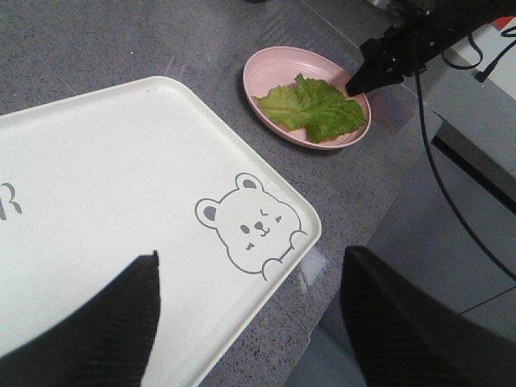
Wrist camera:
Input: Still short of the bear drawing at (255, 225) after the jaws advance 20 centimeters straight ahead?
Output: yes
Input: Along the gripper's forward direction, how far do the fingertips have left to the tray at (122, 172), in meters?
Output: 0.252 meters
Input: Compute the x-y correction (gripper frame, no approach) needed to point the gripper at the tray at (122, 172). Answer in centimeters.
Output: left: 11.3 centimeters, down: 6.3 centimeters
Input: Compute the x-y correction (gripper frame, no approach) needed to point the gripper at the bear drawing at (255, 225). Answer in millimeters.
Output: right: 12 millimeters, down: 125 millimeters
